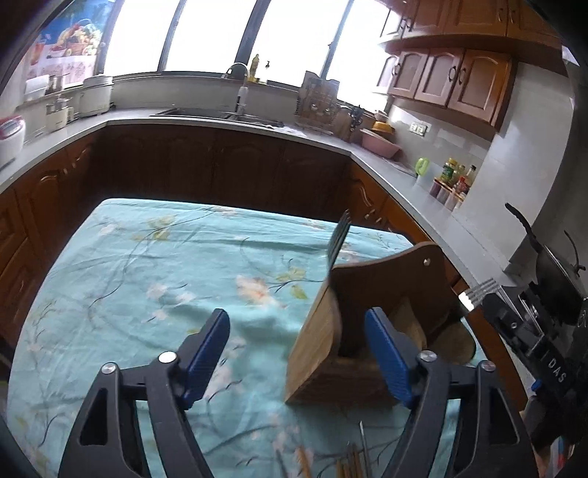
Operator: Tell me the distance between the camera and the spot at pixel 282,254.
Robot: That's 0.365 meters.
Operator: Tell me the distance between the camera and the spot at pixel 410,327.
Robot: That's 0.148 meters.
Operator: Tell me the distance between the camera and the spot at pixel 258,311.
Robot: That's 0.268 meters.
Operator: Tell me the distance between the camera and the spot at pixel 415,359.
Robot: That's 0.069 meters.
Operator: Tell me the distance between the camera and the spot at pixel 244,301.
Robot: That's 0.276 meters.
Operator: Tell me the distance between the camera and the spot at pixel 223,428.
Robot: That's 0.152 meters.
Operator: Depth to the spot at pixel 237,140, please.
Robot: 1.022 meters, roughly.
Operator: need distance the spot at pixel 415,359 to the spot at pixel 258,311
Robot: That's roughly 0.221 meters.
